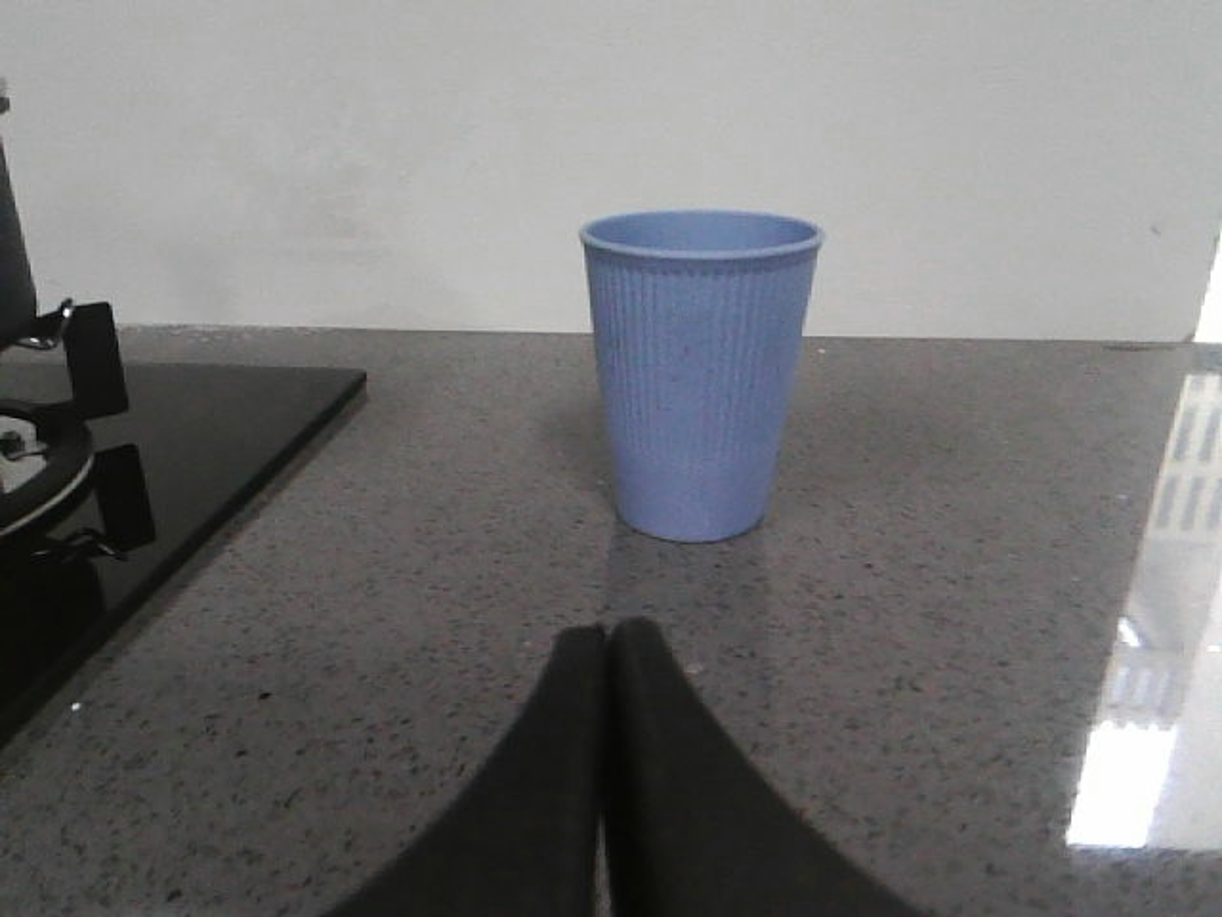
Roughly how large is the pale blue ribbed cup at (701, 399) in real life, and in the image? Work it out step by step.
Physical size ≈ 12.3 cm
Endpoints: (701, 211), (701, 541)
Size in the image = 541 - 211 = 330 px
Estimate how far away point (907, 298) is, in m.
0.56
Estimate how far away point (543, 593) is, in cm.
30.5
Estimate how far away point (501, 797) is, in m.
0.07
